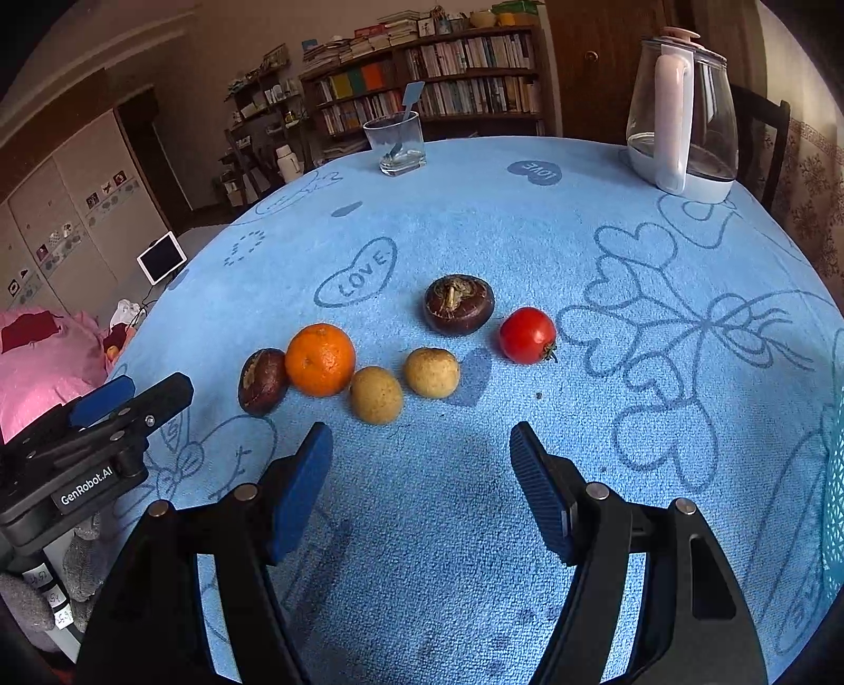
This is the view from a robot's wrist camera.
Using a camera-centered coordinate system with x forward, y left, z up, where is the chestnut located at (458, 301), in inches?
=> [6.9, -0.9, 0.9]
